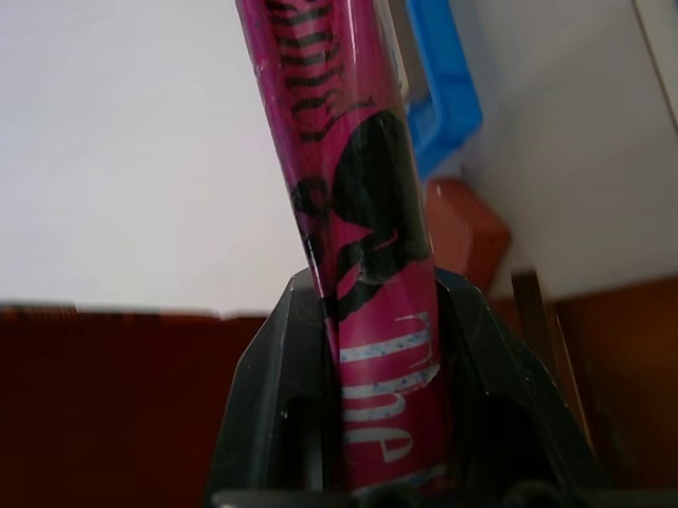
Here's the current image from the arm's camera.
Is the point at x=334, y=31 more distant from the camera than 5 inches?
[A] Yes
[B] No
B
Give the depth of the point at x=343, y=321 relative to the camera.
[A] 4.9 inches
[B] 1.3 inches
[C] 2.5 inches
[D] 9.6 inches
C
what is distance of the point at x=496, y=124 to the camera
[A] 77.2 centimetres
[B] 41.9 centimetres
B
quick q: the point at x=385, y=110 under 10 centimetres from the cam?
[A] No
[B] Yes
B
